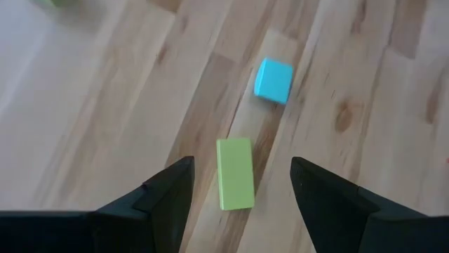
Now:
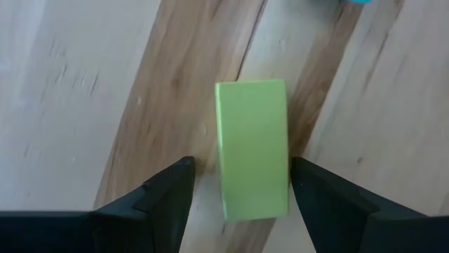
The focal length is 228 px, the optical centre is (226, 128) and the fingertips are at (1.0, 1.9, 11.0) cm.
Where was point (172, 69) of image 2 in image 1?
[195, 132]
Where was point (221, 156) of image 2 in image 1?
[220, 178]
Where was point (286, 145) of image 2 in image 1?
[253, 169]
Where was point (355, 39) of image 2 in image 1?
[283, 119]
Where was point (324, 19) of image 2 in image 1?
[268, 109]
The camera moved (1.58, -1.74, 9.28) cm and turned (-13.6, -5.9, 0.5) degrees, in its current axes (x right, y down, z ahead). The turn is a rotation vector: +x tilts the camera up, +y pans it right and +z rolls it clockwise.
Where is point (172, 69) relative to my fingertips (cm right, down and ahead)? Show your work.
In image 1: (195, 132)
Lens distortion: small
Without the rotation = (195, 132) rotated by (13.6, 5.9, -0.5) degrees = (218, 77)
Shift in x = 218 - 172 = 46 px
Pixels from centre = 218 - 226 = -8 px
Depth = (focal length * move right - pixels from centre * move ahead) / shift = (228 * 1.58 - (-8) * 9.28) / 46 = (360.24 - (-74.24)) / 46 = 434.48 / 46 = 9.4 cm
Right of the camera = (x - centre x) * depth / focal length = (172 - 226) * 9.4 / 228 = -2.2 cm
Down from the camera = (y - centre y) * depth / focal length = (69 - 128) * 9.4 / 228 = -2.4 cm
Offset = (right, down, depth) - fingertips = (-2.2, -2.4, 9.4) - (1.0, 1.9, 11.0) = (-3.2, -4.3, -1.6) cm
Between the fingers? no
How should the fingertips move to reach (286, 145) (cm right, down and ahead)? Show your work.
In image 1: (253, 169)
Lens distortion: small
Without the rotation = (253, 169) rotated by (13.6, 5.9, -0.5) degrees = (277, 114)
Shift in y = 114 - 145 = -31 px
Pixels from centre = 114 - 128 = -14 px
Depth = (focal length * move down - pixels from centre * move ahead) / shift = (228 * (-1.74) - (-14) * 9.28) / (-31) = (-396.72 - (-129.92)) / (-31) = -266.8 / (-31) = 8.6 cm
Right of the camera = (x - centre x) * depth / focal length = (286 - 226) * 8.6 / 228 = 2.3 cm
Down from the camera = (y - centre y) * depth / focal length = (145 - 128) * 8.6 / 228 = 0.6 cm
Offset = (right, down, depth) - fingertips = (2.3, 0.6, 8.6) - (1.0, 1.9, 11.0) = (1.3, -1.3, -2.4) cm
Between the fingers? no
